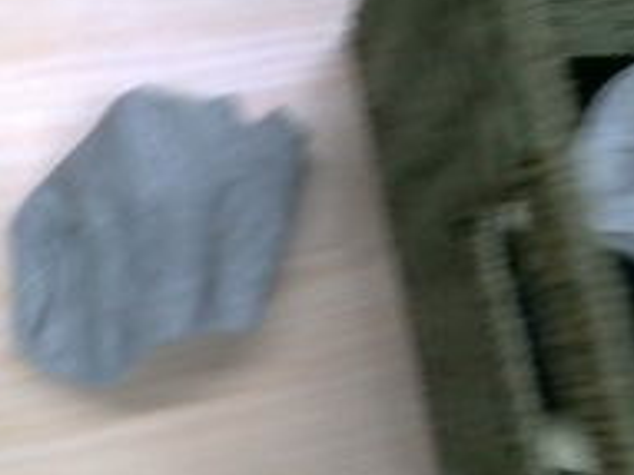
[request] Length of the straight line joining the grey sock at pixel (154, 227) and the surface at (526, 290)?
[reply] 11.5 centimetres
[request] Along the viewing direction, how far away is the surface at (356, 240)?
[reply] 25.1 centimetres
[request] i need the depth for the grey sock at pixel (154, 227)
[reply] 21.1 centimetres
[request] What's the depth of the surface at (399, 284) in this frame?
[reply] 25.0 centimetres
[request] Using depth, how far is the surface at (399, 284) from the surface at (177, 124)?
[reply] 9.3 centimetres
